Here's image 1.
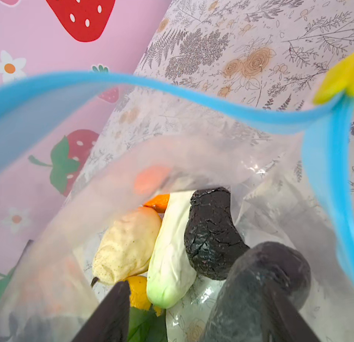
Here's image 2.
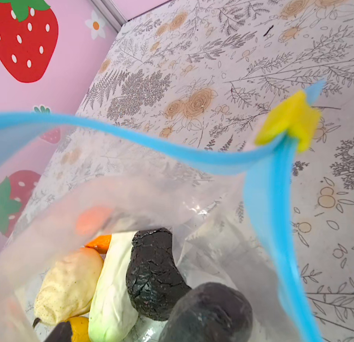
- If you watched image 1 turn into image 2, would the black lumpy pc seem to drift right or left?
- left
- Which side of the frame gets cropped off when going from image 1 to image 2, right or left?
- left
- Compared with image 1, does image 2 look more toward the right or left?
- right
